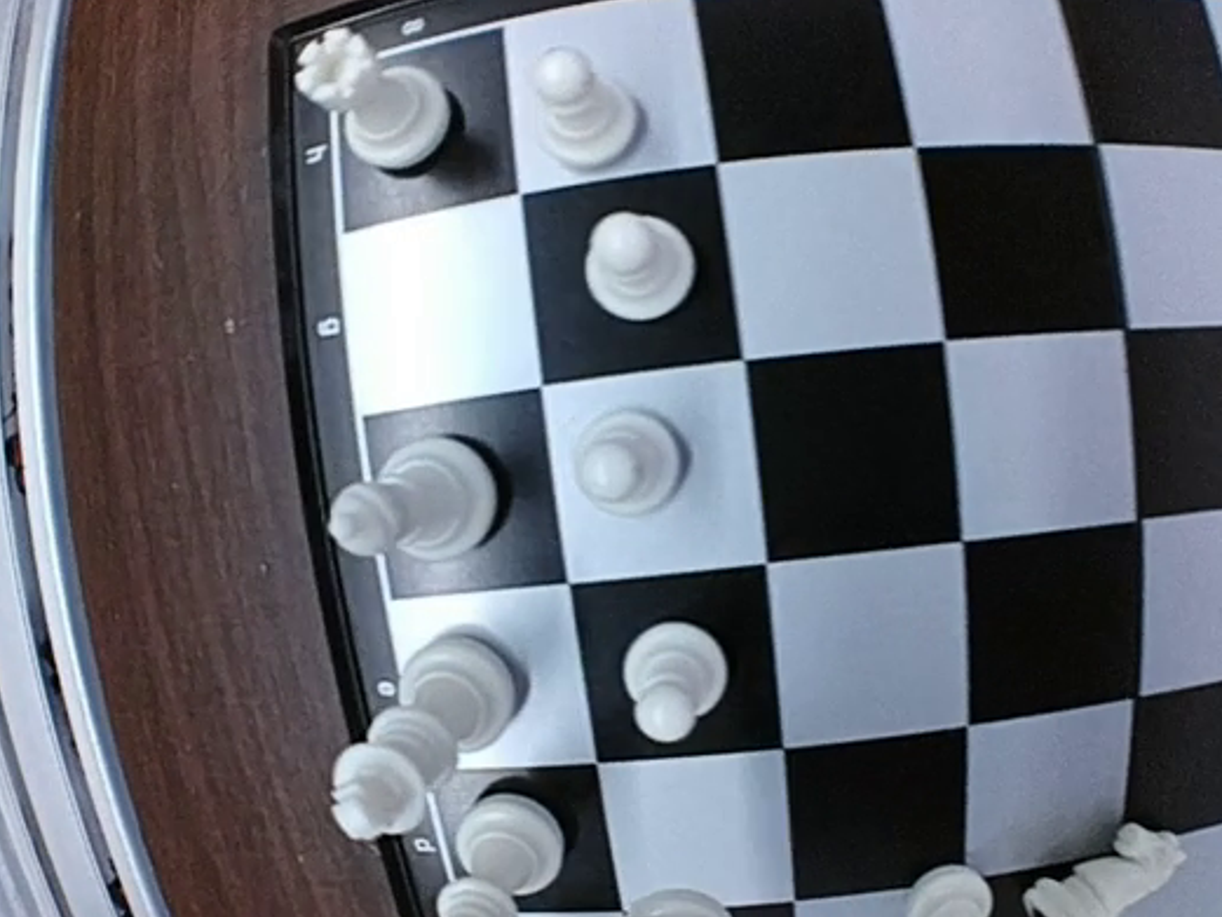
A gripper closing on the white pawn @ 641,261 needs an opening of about 1.6 centimeters.
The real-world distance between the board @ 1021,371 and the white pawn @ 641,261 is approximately 6.1 centimeters.
